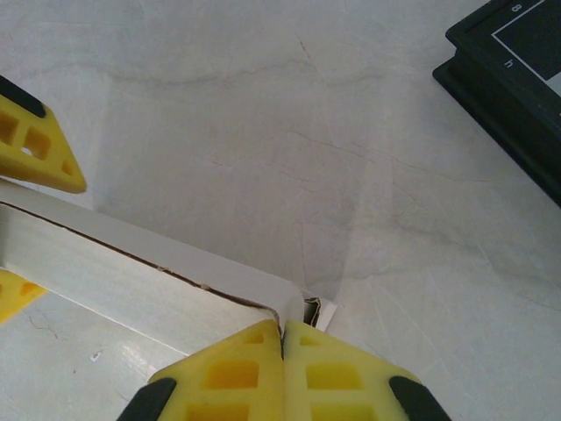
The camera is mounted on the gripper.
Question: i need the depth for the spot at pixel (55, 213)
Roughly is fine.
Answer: 12 cm.

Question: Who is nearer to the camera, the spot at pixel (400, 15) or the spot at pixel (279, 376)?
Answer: The spot at pixel (279, 376).

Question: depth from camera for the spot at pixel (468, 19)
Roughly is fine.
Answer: 20 cm.

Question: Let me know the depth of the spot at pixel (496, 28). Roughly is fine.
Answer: 20 cm.

